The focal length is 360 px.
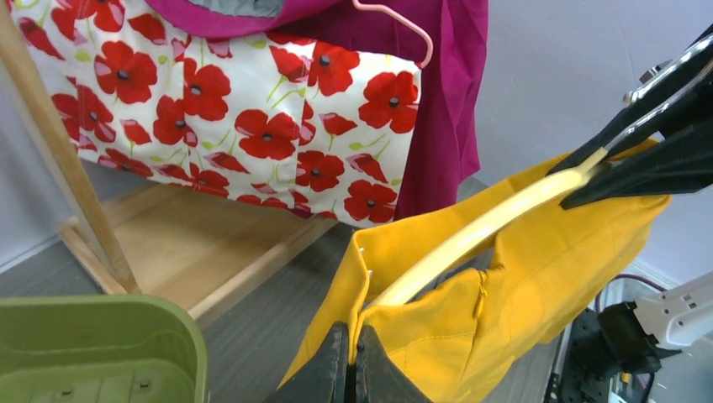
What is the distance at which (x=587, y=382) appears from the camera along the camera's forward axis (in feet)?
1.709

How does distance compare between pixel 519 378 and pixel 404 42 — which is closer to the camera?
pixel 404 42

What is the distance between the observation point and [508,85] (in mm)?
741

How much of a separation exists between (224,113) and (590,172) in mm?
254

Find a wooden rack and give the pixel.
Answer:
(59, 143)

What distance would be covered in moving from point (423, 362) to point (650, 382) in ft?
2.044

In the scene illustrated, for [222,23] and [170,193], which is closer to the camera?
[222,23]

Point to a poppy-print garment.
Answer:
(252, 109)

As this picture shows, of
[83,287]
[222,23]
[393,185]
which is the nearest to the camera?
[222,23]

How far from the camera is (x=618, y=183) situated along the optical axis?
187 mm

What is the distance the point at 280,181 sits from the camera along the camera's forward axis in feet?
1.112

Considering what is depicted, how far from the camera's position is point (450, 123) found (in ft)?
1.146

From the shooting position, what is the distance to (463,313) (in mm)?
166

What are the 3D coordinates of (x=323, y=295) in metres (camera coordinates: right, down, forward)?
(-0.048, 0.132, 0.528)

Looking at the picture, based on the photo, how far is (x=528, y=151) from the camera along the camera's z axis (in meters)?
0.803

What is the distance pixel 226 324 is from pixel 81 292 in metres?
0.186

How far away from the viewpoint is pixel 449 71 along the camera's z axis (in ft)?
1.081

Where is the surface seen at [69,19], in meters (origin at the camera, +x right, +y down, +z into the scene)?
(-0.201, -0.129, 0.251)

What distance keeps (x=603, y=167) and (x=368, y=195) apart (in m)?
0.196
